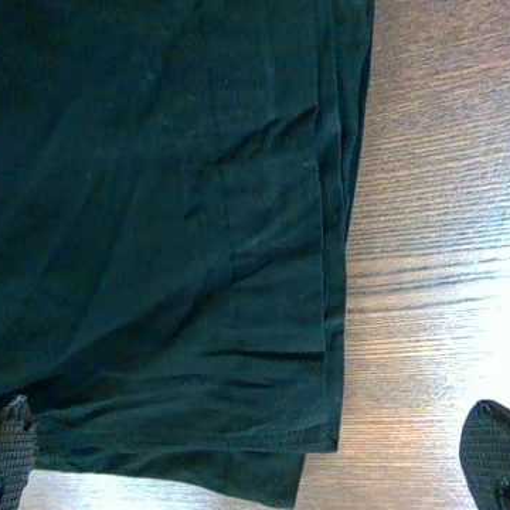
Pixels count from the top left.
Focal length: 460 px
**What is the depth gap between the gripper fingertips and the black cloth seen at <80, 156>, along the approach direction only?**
Approx. 0.165 meters.

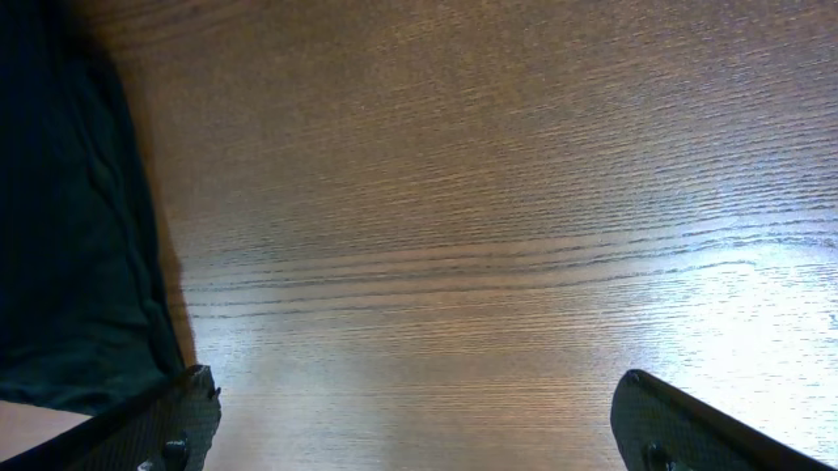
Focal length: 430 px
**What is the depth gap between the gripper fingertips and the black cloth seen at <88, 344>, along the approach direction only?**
Approx. 0.187 meters.

